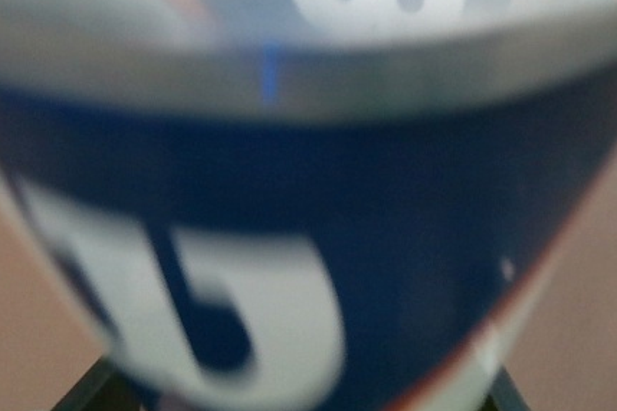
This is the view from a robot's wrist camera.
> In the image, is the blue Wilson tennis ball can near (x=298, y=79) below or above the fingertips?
The blue Wilson tennis ball can near (x=298, y=79) appears above the fingertips in the image.
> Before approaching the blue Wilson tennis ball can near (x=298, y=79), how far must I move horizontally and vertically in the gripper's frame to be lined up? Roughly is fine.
Move 1 centimeter left and 9 centimeters up.
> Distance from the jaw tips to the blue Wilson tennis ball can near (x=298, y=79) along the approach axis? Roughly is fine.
Roughly 9 centimeters ahead of the tips.
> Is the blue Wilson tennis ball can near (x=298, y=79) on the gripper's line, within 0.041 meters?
nope
